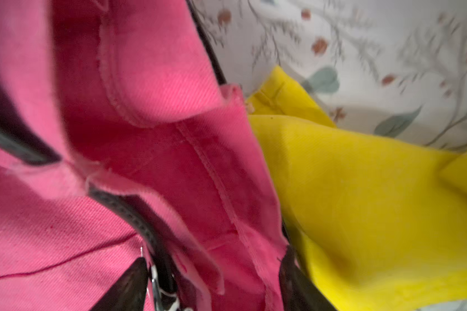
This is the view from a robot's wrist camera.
Tell me if the pink cloth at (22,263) is further right than the fingers. no
the depth at the pink cloth? (in centimetres) 9.7 cm
